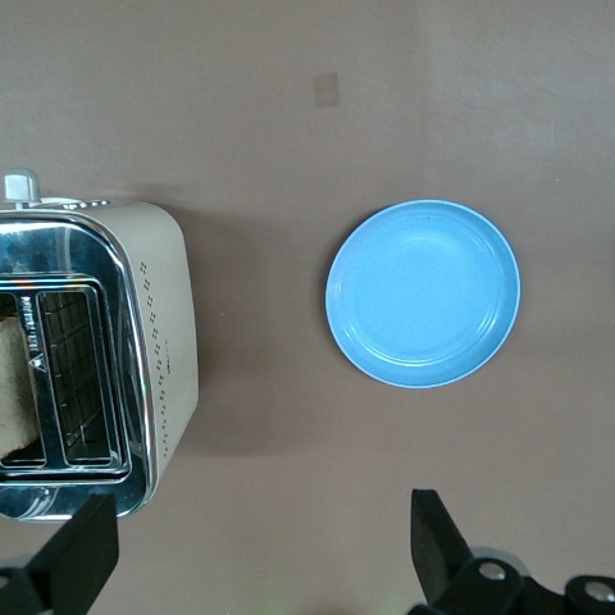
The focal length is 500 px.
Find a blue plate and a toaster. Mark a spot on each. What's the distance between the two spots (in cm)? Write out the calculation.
Blue plate: pixel (424, 278), depth ≈ 52.1 cm
Toaster: pixel (91, 274), depth ≈ 34.4 cm
Difference in the image plane ≈ 27.6 cm
Depth difference = 52.1 − 34.4 = 17.7 cm
Distance = √(difference in the image plane² + depth difference²) = √(27.6² + 17.7²) = 32.8 cm
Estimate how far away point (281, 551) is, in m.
0.620
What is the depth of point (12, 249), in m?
0.339
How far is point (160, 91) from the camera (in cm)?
48.3
